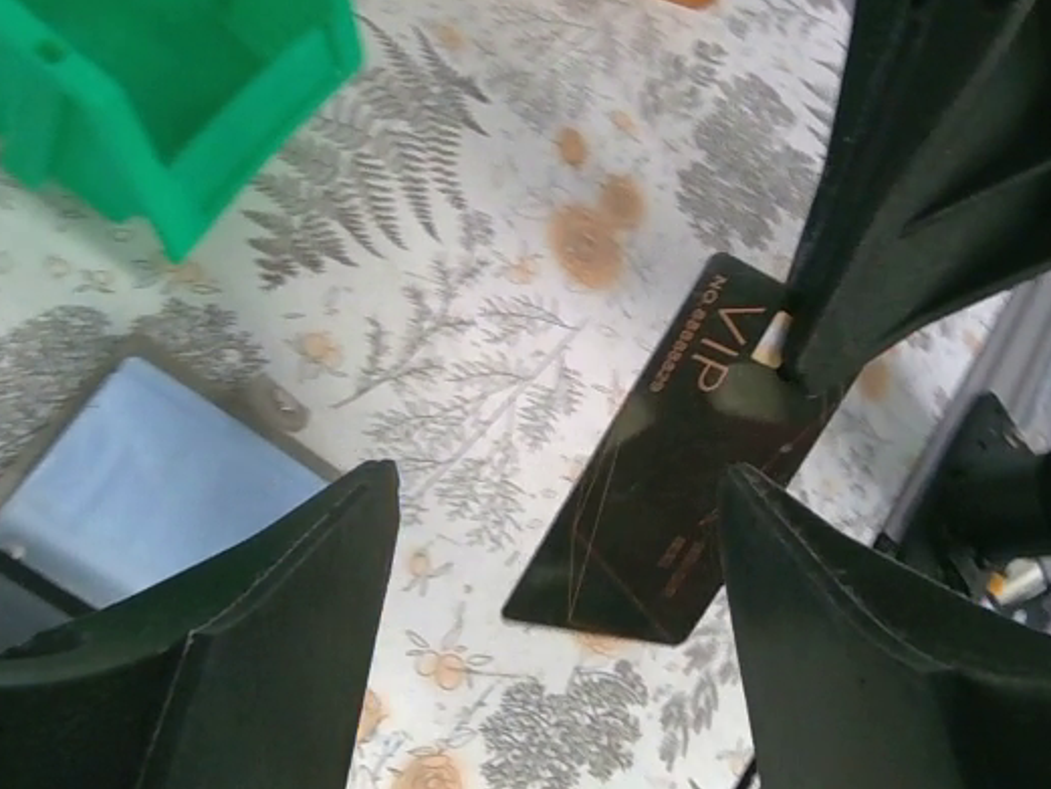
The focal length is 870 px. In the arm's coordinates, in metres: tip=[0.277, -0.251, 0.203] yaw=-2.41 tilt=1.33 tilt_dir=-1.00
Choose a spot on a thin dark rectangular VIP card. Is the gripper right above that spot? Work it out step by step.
Thin dark rectangular VIP card: pixel (622, 574)
Spot straight below the gripper: (240, 600)
Gap right in the image: about 0.023 m
Gap up in the image: about -0.013 m (measured in the arm's xy plane; from this camera angle, the point appears above the landing spot)
Image right, in the arm's axes = (cos(yaw), sin(yaw)) = (cos(-2.41), sin(-2.41)) = (-0.744, -0.668)
Image up, in the arm's axes = (-sin(yaw), cos(yaw)) = (0.668, -0.744)
Move = gap right * image right + gap up * image up = 0.023 * (-0.744, -0.668) + (-0.013) * (0.668, -0.744) = (-0.026, -0.006) m
Target = tip + move = (0.277, -0.251) + (-0.026, -0.006) = (0.251, -0.257) m
Distance to move = sqrt((-0.026)^2 + (-0.006)^2) = 0.027 m
Lined up (within 0.02 m)? 0.027 >= 0.02, so no
